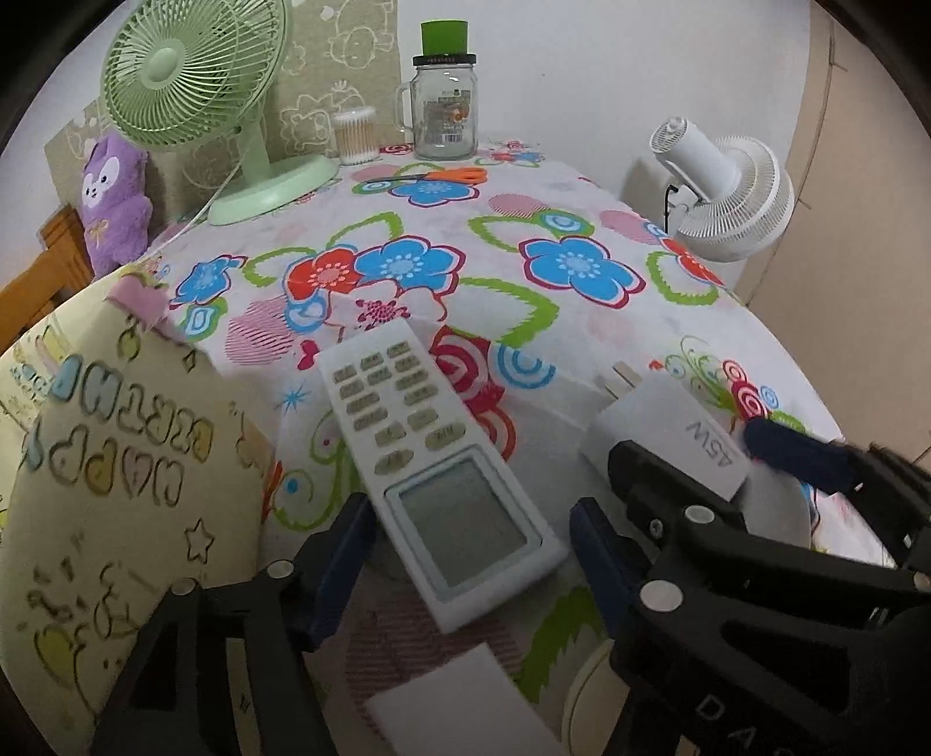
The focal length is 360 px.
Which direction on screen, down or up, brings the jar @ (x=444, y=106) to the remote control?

Down.

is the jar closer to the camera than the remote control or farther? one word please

Farther.

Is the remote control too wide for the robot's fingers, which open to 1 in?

Yes.

